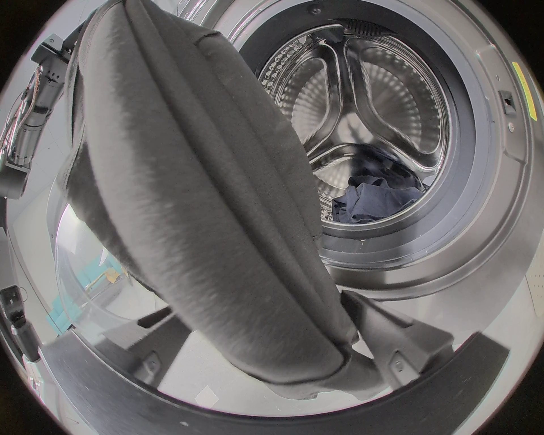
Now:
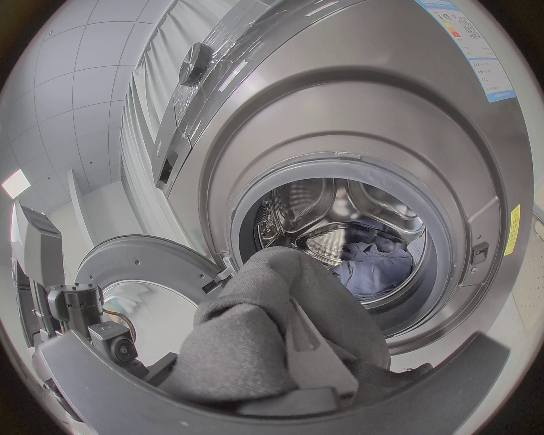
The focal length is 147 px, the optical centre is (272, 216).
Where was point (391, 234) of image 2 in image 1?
[405, 168]
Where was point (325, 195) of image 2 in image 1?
[332, 115]
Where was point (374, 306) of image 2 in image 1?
[392, 223]
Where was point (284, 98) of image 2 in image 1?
out of view
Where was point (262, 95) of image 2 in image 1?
out of view
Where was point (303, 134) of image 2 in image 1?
out of view
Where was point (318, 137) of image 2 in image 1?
out of view
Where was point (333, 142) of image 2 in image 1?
out of view
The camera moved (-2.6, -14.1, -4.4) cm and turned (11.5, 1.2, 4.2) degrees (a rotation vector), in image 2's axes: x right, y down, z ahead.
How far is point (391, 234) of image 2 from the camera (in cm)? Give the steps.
Same point in image 1: (405, 168)
Lens distortion: too large to triangulate
Depth by eye ≈ 36.6 cm
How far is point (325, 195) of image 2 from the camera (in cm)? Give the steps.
Same point in image 1: (332, 115)
Lens distortion: too large to triangulate
Depth by eye ≈ 40.9 cm
